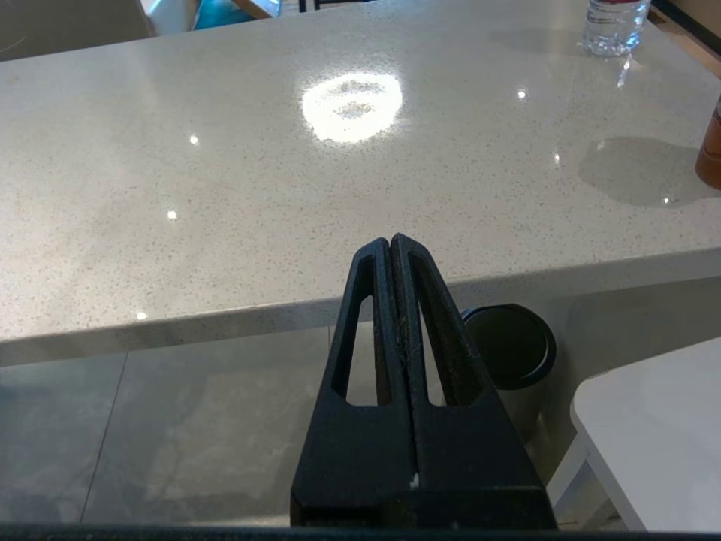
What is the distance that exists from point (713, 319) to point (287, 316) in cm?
48.4

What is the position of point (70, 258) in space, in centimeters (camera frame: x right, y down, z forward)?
(-27.3, -1.1, 45.0)

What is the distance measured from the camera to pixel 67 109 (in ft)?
2.143

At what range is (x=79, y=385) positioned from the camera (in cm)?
133.6

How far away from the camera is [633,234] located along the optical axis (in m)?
0.413

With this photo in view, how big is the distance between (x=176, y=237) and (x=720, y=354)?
0.506m

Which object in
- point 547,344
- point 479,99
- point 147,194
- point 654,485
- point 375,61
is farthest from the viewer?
point 547,344

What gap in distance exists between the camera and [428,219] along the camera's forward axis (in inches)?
17.43

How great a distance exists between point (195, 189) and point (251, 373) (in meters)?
0.890

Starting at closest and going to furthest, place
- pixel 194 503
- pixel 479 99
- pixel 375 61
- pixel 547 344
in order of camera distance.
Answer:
pixel 479 99 → pixel 375 61 → pixel 547 344 → pixel 194 503

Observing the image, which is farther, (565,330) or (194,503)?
(194,503)

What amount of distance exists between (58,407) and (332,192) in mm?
1224

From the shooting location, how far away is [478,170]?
0.481 metres

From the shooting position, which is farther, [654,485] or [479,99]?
[479,99]

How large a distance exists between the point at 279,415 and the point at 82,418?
537mm

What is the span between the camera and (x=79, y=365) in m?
1.374

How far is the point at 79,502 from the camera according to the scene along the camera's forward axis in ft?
3.682

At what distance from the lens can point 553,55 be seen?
2.002 ft

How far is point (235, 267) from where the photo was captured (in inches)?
16.50

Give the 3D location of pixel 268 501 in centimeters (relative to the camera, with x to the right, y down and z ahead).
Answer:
(-20.8, 52.2, 108.3)

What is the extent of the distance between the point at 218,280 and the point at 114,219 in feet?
0.515

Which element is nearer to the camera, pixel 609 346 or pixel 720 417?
pixel 720 417

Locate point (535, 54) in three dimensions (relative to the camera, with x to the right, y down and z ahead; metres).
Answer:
(0.221, -0.273, 0.617)
